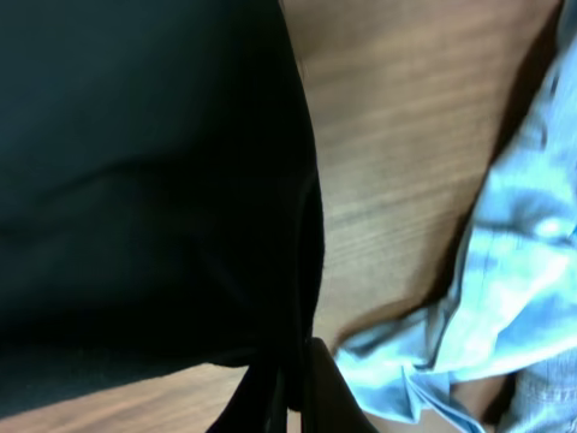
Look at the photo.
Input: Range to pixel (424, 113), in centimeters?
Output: 16.6
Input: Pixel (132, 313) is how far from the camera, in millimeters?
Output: 205
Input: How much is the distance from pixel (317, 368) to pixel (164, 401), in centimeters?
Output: 23.2
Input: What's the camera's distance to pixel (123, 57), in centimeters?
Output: 14.8
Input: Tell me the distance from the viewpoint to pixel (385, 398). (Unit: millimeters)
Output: 259
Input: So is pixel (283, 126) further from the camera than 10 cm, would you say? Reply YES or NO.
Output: YES
